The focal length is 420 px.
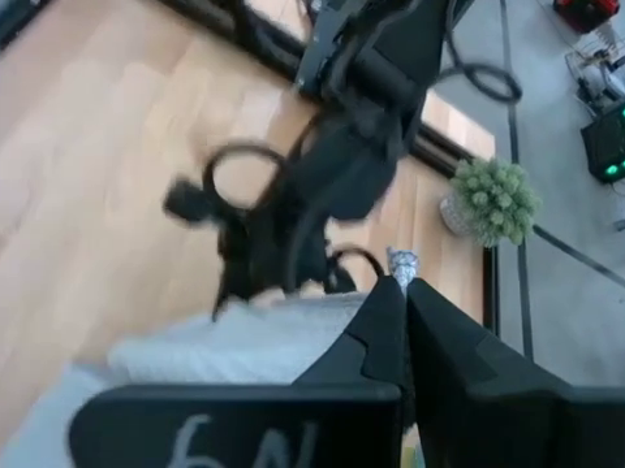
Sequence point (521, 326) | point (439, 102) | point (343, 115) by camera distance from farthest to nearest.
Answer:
point (521, 326), point (439, 102), point (343, 115)

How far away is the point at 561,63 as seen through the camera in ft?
11.874

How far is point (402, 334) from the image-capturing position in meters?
0.075

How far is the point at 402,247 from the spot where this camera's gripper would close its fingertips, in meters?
0.549

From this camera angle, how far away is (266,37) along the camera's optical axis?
63.1 cm

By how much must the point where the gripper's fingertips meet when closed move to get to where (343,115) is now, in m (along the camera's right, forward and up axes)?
(-0.001, 0.167, 0.096)

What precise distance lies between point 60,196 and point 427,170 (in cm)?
55.0

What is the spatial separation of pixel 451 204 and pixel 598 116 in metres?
3.537

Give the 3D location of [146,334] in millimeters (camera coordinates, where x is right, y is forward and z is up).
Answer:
(-161, 432, -99)

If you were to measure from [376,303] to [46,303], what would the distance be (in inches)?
16.02

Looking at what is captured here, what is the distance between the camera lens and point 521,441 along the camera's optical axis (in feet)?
0.156

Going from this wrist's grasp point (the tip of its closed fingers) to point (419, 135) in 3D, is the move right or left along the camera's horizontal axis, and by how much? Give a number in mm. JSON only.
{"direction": "right", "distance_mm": 174}

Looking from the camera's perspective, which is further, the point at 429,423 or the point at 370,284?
the point at 370,284

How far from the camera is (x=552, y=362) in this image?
2048mm

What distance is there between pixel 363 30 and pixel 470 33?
3.184 meters

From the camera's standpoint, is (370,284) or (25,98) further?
(370,284)

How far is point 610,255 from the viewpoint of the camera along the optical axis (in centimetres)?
272.9

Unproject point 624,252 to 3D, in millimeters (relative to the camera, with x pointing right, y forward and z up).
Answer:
(2261, 2848, -137)

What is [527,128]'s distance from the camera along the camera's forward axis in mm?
2849

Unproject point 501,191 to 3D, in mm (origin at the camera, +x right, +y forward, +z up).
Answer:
(285, 612, 64)

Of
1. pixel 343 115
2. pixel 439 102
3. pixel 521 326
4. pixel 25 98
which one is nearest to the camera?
pixel 343 115

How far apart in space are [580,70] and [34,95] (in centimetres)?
449.6

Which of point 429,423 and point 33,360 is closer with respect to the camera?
point 429,423

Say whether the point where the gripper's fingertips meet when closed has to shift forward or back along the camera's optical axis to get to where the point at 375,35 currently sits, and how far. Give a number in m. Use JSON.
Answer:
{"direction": "forward", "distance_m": 0.206}

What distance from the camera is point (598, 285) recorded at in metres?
2.517

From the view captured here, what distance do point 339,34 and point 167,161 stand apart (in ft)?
1.151

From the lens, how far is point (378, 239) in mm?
626
